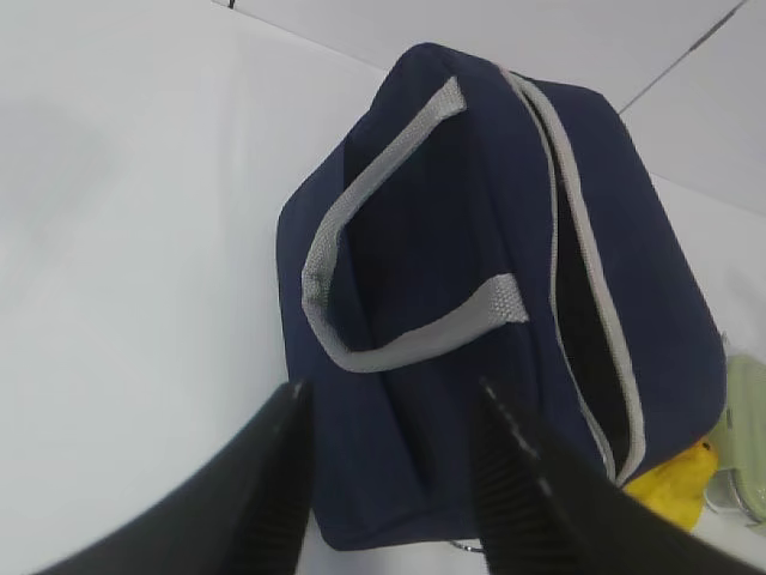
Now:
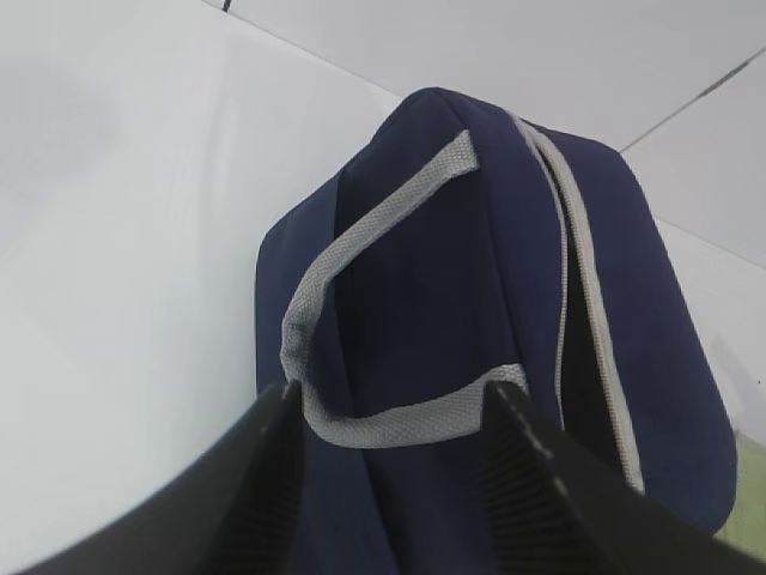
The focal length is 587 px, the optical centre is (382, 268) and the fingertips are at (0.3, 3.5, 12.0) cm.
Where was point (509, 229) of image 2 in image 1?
[498, 161]
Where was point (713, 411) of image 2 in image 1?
[702, 319]
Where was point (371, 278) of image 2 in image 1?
[379, 223]
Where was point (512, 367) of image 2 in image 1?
[505, 276]
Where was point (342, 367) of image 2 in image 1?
[358, 306]
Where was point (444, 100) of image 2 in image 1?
[433, 52]
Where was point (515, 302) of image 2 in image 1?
[506, 224]
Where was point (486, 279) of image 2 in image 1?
[479, 206]
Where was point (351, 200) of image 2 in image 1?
[355, 160]
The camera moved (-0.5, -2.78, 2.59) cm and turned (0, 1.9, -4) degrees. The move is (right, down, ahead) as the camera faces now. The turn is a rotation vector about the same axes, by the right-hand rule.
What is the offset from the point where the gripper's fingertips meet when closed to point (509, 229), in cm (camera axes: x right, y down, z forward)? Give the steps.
Same point in image 1: (498, 161)
Lens distortion: small
With the camera's turn undone = (498, 161) rotated by (0, -1.9, 4) degrees = (485, 169)
Shift in y = 169 - 229 = -60 px
Pixels from centre = 169 - 268 = -99 px
Depth = (focal length * move down - pixels from centre * move ahead) / shift = (587 * (-2.78) - (-99) * 2.59) / (-60) = (-1631.86 - (-256.41)) / (-60) = -1375.45 / (-60) = 22.9 cm
Right of the camera = (x - centre x) * depth / focal length = (509 - 382) * 22.9 / 587 = 5.0 cm
Down from the camera = (y - centre y) * depth / focal length = (229 - 268) * 22.9 / 587 = -1.5 cm
From the fingertips = (right, down, depth) - fingertips = (5.0, -1.5, 22.9) - (0.3, 3.5, 12.0) = (4.7, -5.0, 10.9) cm
Is that point where the fingertips would close? no
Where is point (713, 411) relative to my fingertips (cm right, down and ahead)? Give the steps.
Same point in image 1: (702, 319)
Lens distortion: small
With the camera's turn undone = (702, 319) rotated by (0, -1.9, 4) degrees = (673, 339)
Shift in y = 339 - 411 = -72 px
Pixels from centre = 339 - 268 = 71 px
Depth = (focal length * move down - pixels from centre * move ahead) / shift = (587 * (-2.78) - 71 * 2.59) / (-72) = (-1631.86 - 183.89) / (-72) = -1815.75 / (-72) = 25.2 cm
Right of the camera: about 14.1 cm
Down from the camera: about 6.0 cm
From the fingertips = (right, down, depth) - fingertips = (14.1, 6.0, 25.2) - (0.3, 3.5, 12.0) = (13.8, 2.5, 13.2) cm
Is that point where the fingertips would close? no
